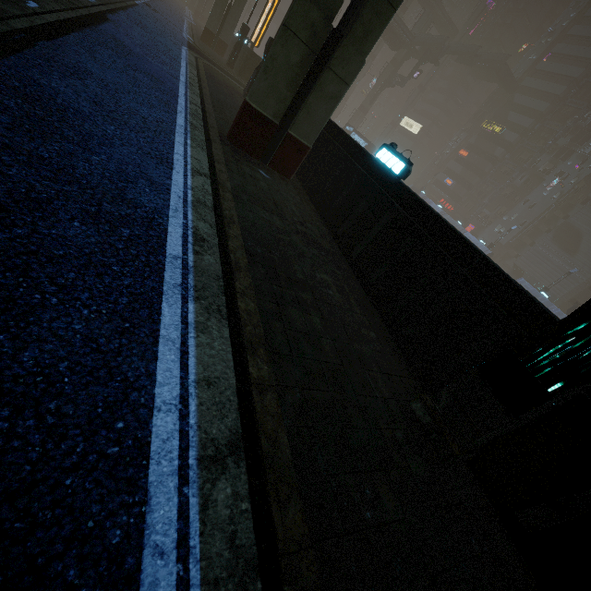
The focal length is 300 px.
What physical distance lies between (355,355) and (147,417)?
288cm

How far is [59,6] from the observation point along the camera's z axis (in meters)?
7.73

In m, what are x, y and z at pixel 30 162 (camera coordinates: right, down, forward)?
(-2.77, -1.39, 3.09)

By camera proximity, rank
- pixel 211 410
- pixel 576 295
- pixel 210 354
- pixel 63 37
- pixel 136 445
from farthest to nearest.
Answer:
pixel 576 295 → pixel 63 37 → pixel 210 354 → pixel 211 410 → pixel 136 445

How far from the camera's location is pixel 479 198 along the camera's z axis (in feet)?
201

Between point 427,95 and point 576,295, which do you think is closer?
point 576,295

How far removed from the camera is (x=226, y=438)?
7.48 feet

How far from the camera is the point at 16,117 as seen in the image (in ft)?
11.4

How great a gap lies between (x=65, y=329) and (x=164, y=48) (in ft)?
50.8

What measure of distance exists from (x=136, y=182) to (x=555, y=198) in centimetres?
6778

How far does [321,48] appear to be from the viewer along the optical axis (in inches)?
287

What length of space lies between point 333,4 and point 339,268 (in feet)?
19.8

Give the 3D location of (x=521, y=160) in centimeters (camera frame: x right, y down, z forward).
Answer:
(4343, -2602, 5684)

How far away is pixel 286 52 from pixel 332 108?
179 cm

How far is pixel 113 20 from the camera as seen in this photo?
10.3 meters

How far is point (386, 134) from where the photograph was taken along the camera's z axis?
75938 millimetres

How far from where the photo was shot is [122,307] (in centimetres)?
253

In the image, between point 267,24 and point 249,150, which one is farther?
point 267,24

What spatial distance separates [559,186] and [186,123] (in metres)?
66.4

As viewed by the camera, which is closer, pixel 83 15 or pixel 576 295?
pixel 83 15

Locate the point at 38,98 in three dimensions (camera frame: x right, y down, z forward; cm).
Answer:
(-352, -269, 404)

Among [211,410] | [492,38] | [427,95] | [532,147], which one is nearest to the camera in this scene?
[211,410]

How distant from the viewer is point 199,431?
218 centimetres
